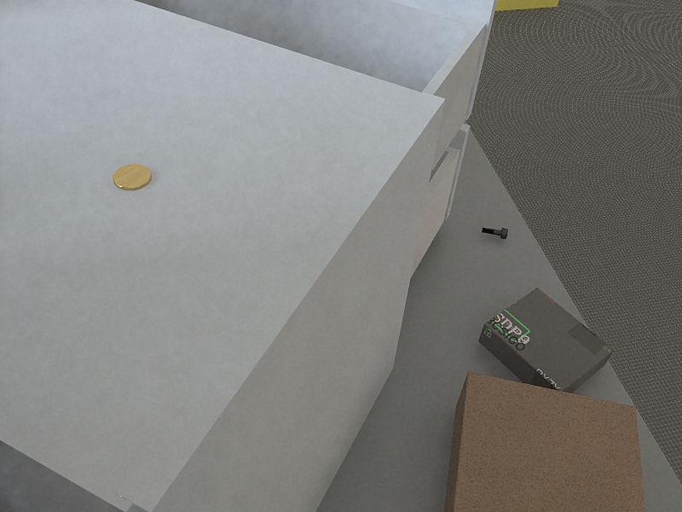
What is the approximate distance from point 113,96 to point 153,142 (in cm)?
5.0

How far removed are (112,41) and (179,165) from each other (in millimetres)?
130

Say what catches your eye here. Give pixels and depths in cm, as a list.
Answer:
- box (545, 344): 59.0 cm
- coin (132, 177): 33.0 cm

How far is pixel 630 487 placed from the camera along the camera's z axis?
1.559 ft

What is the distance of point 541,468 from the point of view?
481mm

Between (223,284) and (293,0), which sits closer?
(223,284)

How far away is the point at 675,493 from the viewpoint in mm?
532

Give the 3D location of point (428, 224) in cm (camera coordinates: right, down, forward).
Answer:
(8.2, -3.0, 63.1)

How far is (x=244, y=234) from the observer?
1.018 feet

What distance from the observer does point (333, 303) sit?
0.33 meters

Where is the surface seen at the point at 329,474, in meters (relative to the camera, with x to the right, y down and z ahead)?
(-0.009, 0.163, 0.503)

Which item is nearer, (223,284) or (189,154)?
(223,284)

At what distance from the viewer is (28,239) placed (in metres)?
0.30

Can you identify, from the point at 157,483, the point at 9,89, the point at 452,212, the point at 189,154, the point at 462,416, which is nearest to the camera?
the point at 157,483

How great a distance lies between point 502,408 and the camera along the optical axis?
20.20 inches

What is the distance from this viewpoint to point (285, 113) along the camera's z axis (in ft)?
1.23

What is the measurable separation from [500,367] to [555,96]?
201.1 centimetres

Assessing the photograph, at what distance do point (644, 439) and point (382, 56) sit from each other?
0.39m
